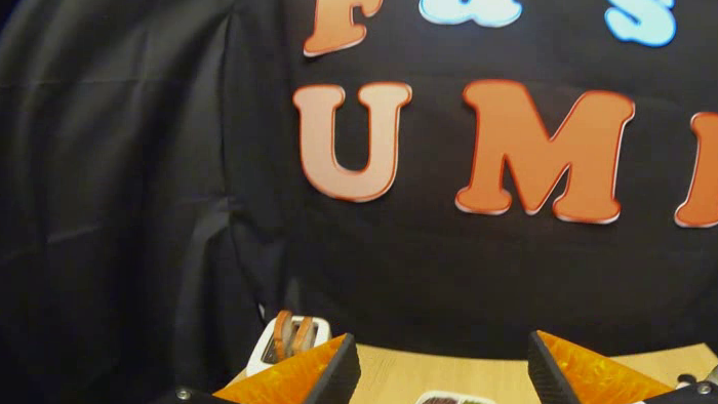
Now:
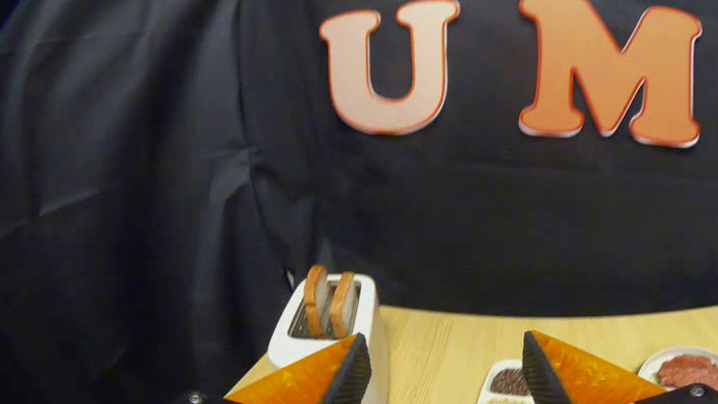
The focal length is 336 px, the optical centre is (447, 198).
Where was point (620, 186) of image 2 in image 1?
[542, 253]
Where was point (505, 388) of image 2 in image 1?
out of view
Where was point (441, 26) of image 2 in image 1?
[395, 109]
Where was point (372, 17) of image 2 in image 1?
[338, 93]
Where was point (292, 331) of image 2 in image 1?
[264, 358]
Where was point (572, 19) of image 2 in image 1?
[509, 109]
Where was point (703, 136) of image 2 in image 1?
[623, 213]
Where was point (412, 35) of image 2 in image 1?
[370, 115]
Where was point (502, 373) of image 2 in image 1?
[429, 400]
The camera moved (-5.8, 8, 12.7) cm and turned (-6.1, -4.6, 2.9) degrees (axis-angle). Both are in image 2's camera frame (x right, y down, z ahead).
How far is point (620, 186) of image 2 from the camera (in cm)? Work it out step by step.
Same point in image 1: (542, 253)
Lens distortion: too large to triangulate
Depth ≈ 60.3 cm
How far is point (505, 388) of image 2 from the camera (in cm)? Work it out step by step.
Same point in image 1: out of view, so can't triangulate
Depth ≈ 41.9 cm
